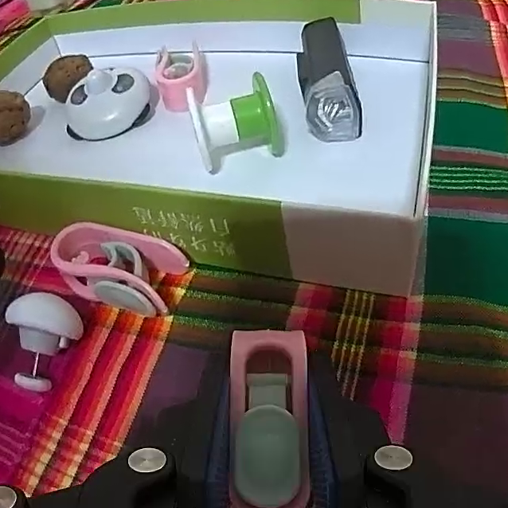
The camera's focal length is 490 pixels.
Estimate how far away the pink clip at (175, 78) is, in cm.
22.6
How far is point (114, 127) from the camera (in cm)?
22.0
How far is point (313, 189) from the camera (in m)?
0.181
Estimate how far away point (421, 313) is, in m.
0.142
